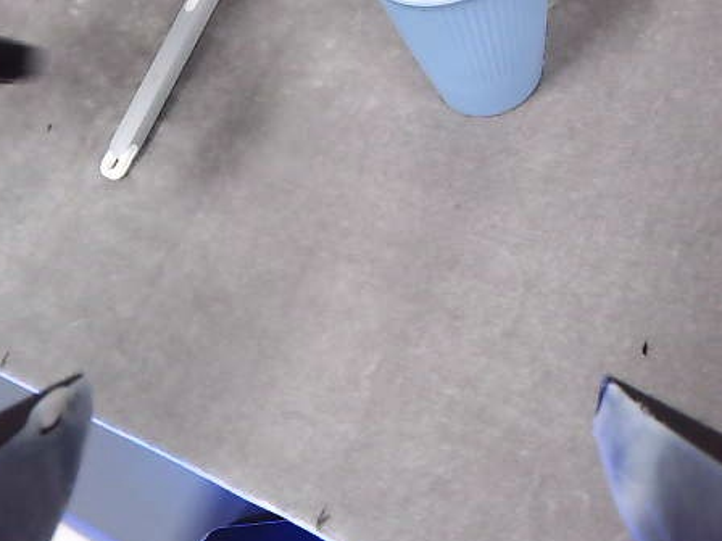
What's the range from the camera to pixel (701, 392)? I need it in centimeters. About 31 cm.
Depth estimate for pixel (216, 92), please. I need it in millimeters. That's 443 mm.
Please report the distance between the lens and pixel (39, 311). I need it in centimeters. Roughly 43 cm from the viewpoint.
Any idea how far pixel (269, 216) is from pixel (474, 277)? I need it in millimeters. ~120 mm
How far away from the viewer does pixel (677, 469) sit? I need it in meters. I'd say 0.11 m.
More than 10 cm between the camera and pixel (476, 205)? Yes
